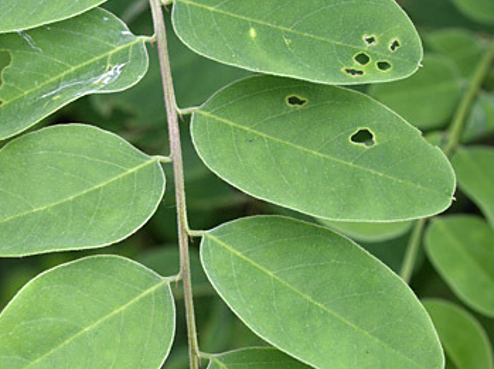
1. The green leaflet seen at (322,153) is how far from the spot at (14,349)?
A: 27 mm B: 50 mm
B
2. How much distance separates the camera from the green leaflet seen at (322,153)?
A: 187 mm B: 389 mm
A
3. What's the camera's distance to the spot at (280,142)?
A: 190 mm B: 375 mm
A
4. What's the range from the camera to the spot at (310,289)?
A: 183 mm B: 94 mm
A
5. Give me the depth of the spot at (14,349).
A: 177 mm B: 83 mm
A
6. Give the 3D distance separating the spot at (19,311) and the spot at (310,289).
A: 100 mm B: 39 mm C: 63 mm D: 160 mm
B
